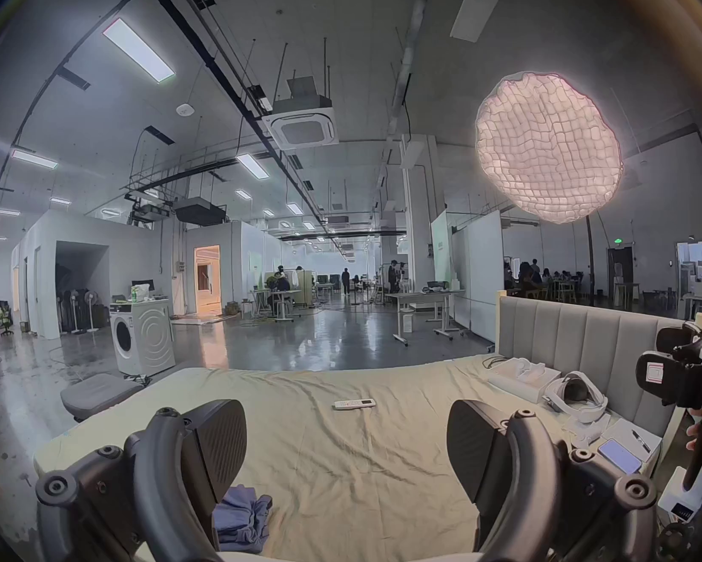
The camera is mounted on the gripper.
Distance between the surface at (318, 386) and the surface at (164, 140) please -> 725.3 cm
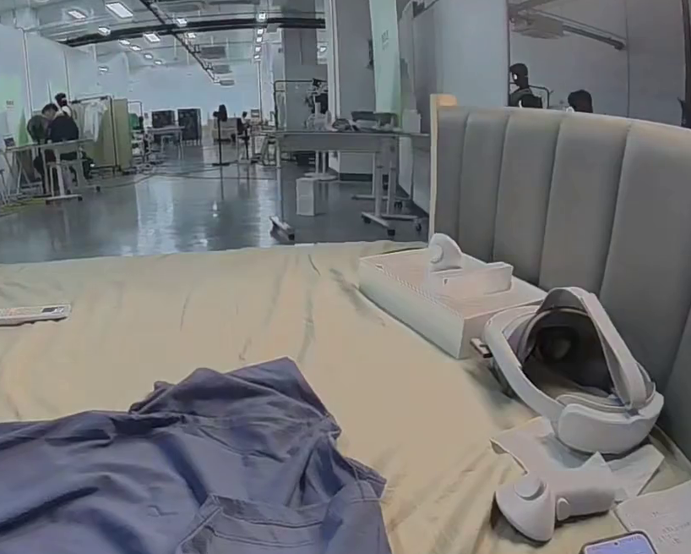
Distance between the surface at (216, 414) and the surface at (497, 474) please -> 29.3 cm
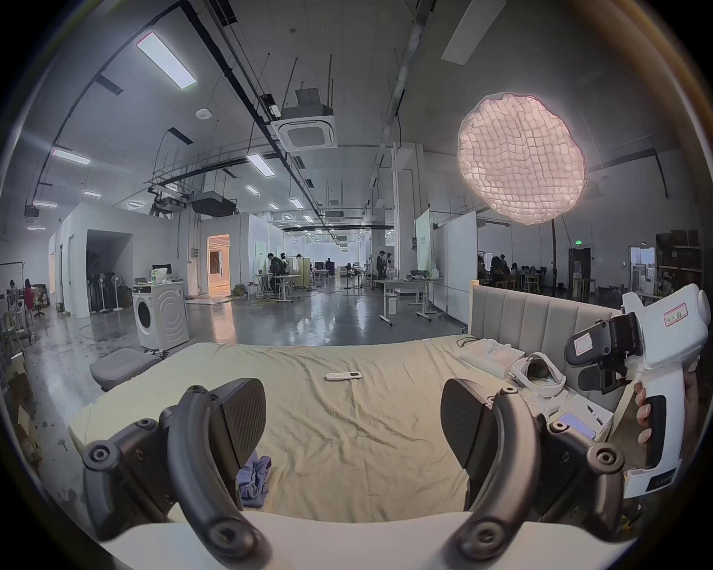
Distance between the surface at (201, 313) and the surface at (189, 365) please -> 437.4 cm
